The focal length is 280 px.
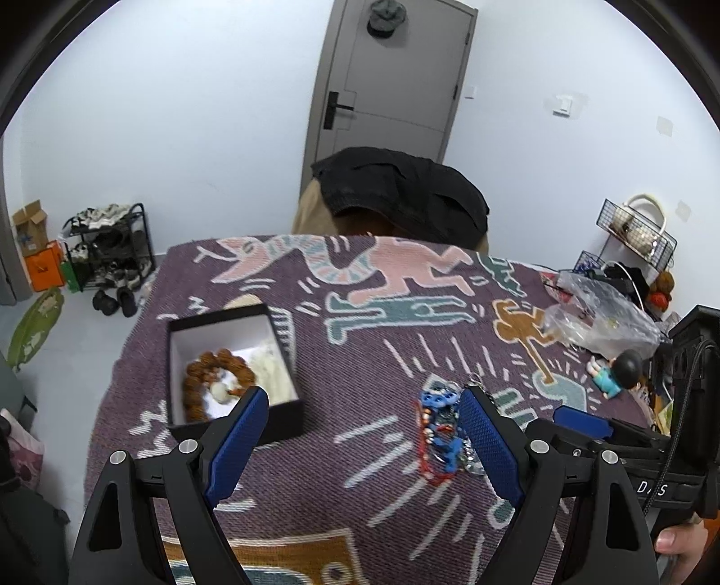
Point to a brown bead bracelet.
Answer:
(203,374)

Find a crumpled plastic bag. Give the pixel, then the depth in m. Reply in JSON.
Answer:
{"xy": [599, 320], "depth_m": 0.351}

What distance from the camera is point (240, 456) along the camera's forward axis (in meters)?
0.079

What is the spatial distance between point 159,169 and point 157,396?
1632 mm

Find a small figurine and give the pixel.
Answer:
(617, 369)

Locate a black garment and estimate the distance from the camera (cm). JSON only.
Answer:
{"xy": [401, 194], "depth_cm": 64.5}

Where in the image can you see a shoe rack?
(108, 248)

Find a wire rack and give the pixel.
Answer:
(639, 230)

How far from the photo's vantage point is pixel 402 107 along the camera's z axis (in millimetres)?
1304

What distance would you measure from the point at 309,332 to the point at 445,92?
1788mm

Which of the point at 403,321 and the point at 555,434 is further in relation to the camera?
the point at 403,321

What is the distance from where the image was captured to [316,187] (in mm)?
613

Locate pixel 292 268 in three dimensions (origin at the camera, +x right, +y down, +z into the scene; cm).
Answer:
(-10.9, -6.8, 41.7)

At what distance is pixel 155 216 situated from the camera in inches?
51.30

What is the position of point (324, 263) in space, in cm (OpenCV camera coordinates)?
(-6.2, -8.0, 44.2)

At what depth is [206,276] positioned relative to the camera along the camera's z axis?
36.4 cm

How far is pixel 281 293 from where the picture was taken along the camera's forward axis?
1.213 ft

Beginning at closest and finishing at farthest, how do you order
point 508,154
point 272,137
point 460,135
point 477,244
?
1. point 477,244
2. point 508,154
3. point 272,137
4. point 460,135

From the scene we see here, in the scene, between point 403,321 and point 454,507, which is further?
point 403,321

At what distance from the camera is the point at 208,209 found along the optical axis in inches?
56.04

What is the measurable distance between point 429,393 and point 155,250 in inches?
76.34

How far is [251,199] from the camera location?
58.02 inches

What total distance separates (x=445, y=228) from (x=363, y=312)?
403mm
